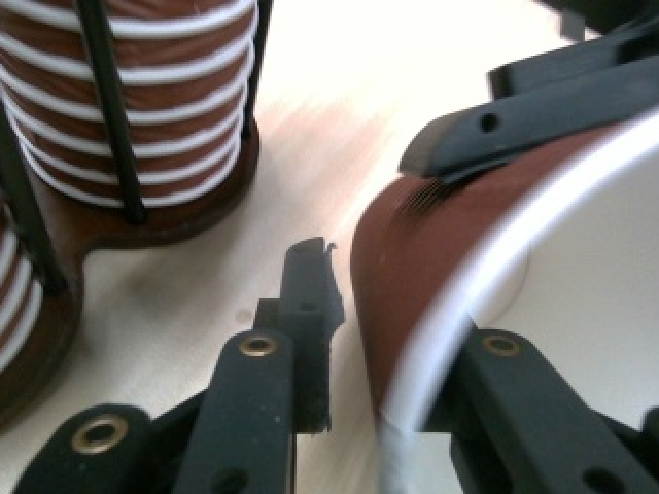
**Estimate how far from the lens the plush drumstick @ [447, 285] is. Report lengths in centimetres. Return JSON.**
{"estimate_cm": null}

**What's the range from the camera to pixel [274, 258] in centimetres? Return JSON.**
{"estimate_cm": 18.8}

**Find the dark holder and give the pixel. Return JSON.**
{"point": [132, 221]}

